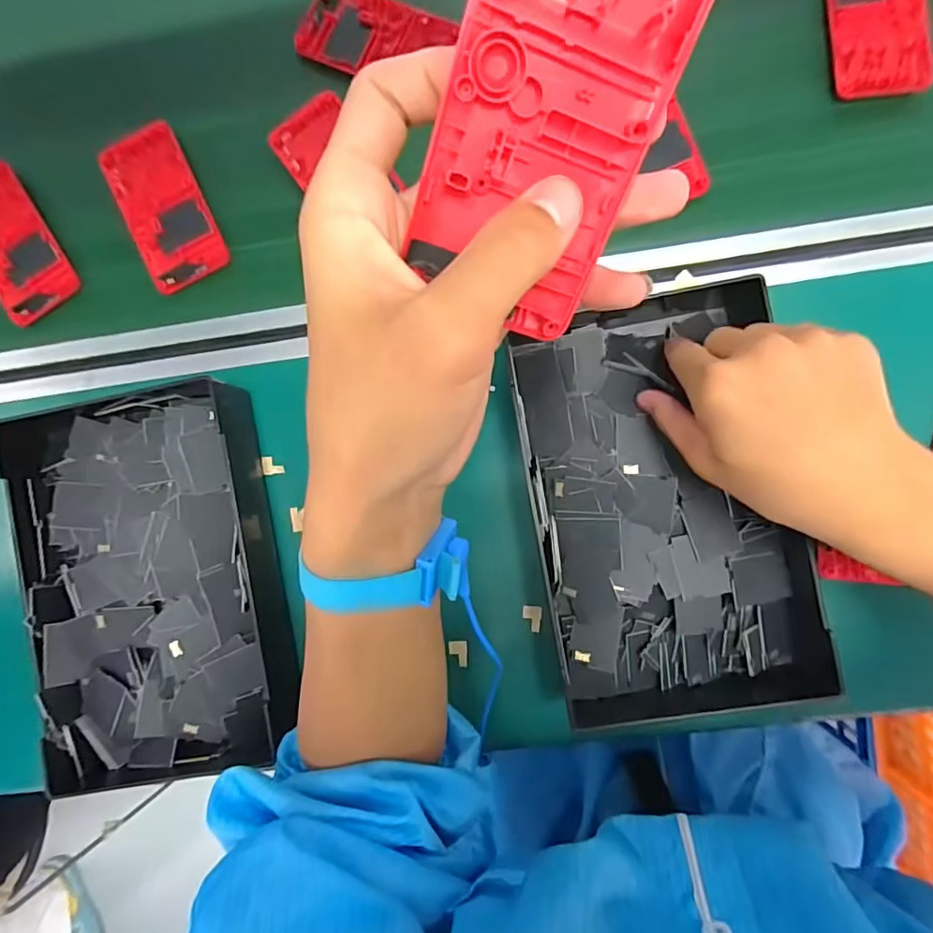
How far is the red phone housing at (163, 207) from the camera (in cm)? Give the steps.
Opposite edges: (129, 133), (197, 281)
Real size ≈ 12.6 cm
Size in pixels = sqrt((197 - 129)^2 + (281 - 133)^2) = 163 px
Focal length ≈ 540 px
Depth = focal length * real size / size in pixels = 540 * 12.6 / 163 = 41.7 cm
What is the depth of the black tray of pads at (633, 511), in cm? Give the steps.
Opposite edges: (652, 296), (724, 712)
Real size ≈ 27.7 cm
Size in pixels = sqrt((724 - 652)^2 + (712 - 296)^2) = 422 px
Depth = focal length * real size / size in pixels = 540 * 27.7 / 422 = 35.4 cm
